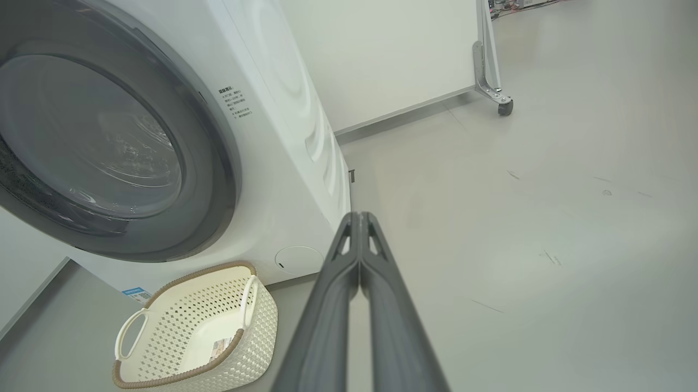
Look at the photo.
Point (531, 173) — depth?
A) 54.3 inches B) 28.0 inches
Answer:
B
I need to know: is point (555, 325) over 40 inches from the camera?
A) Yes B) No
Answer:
B
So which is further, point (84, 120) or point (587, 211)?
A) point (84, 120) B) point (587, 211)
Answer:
B
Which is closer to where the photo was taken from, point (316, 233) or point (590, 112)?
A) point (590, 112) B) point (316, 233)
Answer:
B
